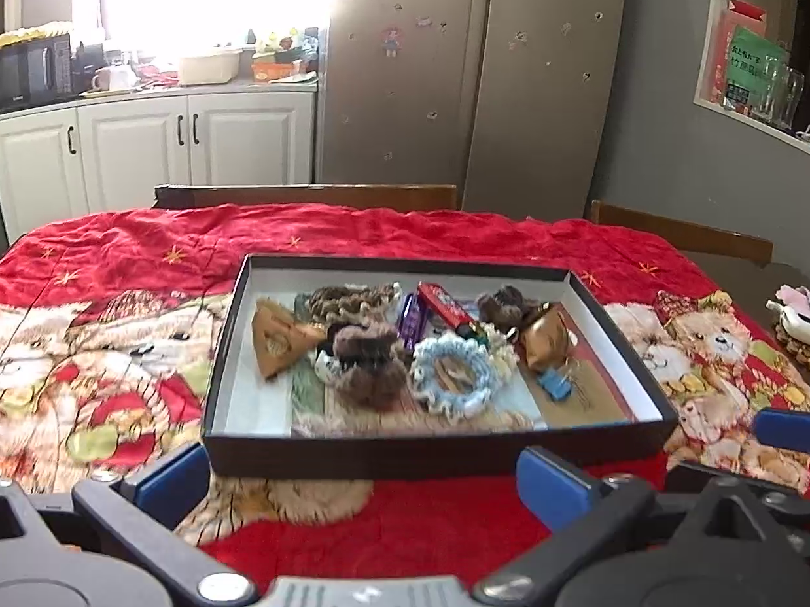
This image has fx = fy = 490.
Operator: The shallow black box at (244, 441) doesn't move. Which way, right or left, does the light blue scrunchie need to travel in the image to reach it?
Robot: left
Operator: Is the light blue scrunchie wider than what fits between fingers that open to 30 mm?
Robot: yes
